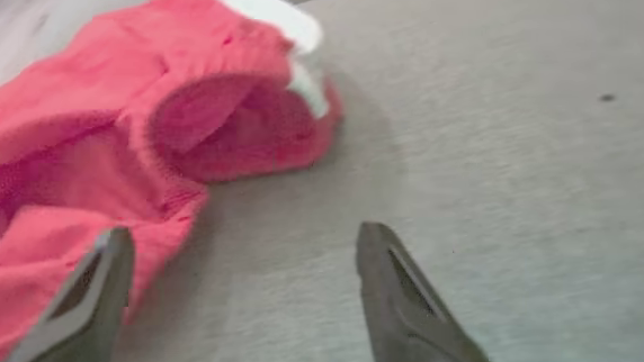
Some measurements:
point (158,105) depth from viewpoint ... 179 millimetres
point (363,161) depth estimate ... 206 millimetres
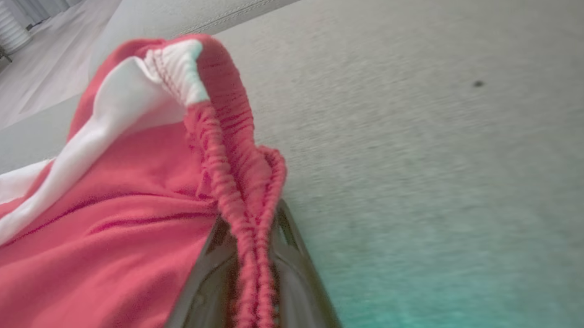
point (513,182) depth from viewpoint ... 111 millimetres
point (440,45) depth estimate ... 170 millimetres
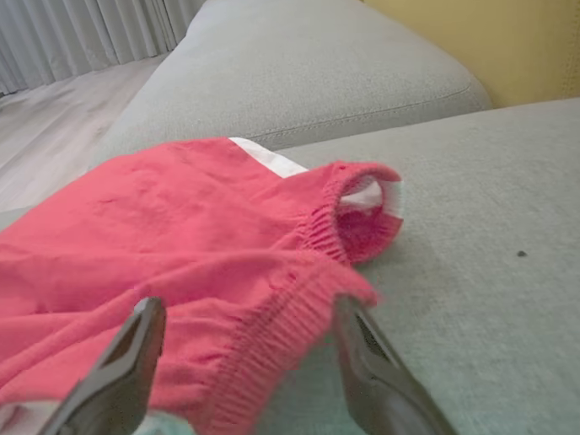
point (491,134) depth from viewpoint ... 327 millimetres
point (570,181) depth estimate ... 249 millimetres
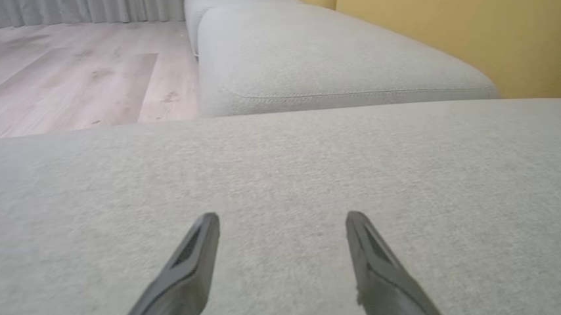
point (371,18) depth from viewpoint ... 1222 millimetres
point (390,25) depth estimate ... 1092 millimetres
